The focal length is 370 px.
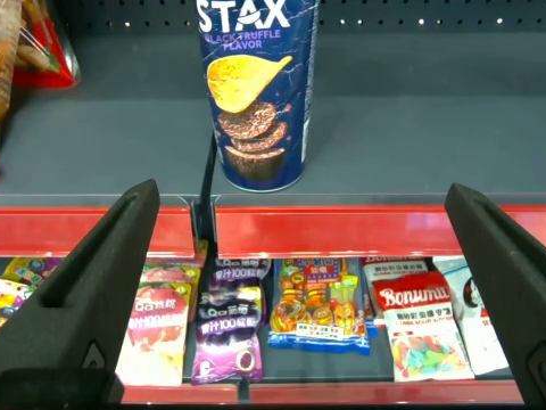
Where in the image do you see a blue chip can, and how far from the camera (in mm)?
[255, 91], 222 mm

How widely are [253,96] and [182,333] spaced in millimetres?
493

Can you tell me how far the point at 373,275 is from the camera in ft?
2.161

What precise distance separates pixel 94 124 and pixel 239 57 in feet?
0.672

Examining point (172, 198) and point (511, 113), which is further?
point (511, 113)

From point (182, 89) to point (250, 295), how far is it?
38.8cm

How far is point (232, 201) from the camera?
0.274 meters

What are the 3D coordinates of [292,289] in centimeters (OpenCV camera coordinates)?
(3.4, 14.7, 64.2)

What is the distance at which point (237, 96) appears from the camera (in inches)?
8.91

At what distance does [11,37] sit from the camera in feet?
1.115

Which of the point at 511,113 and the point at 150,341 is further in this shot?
the point at 150,341

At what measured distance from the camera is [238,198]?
0.275 m

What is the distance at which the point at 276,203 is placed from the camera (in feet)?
0.897

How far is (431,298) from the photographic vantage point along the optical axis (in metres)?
0.619

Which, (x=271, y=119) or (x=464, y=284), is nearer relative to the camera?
(x=271, y=119)

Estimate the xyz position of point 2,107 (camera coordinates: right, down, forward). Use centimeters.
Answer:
(-24.9, -9.0, 34.4)

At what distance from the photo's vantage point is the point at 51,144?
0.334 m

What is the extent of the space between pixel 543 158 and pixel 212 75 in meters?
0.272
